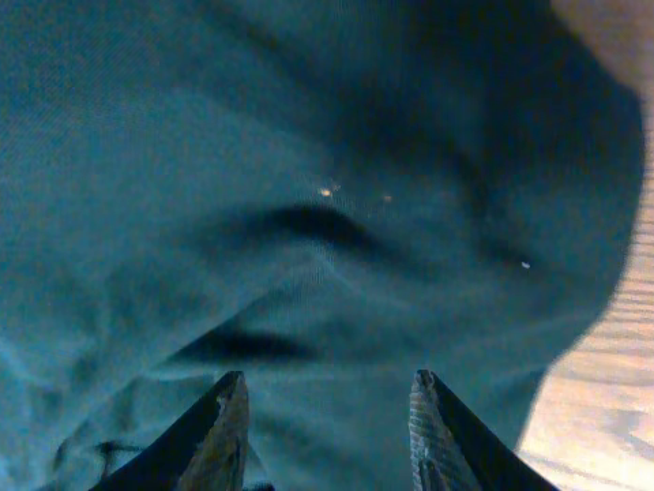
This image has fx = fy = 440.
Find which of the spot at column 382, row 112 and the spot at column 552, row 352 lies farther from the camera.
The spot at column 552, row 352
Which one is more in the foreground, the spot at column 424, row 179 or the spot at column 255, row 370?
The spot at column 424, row 179
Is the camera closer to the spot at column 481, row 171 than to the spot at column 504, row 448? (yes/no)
No
